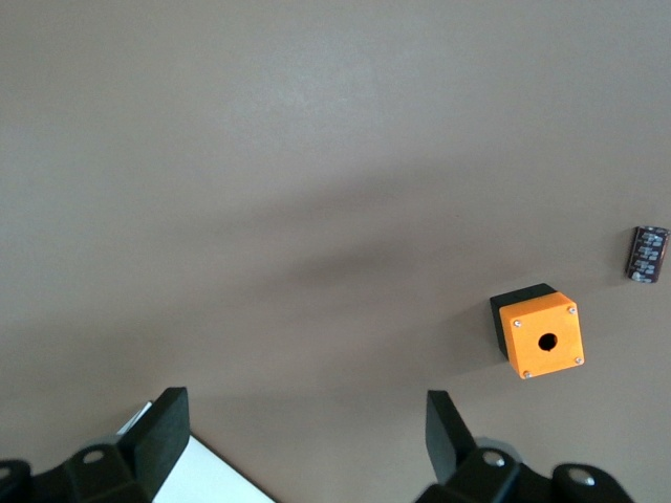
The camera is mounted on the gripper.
Any orange cube in view? True or false? true
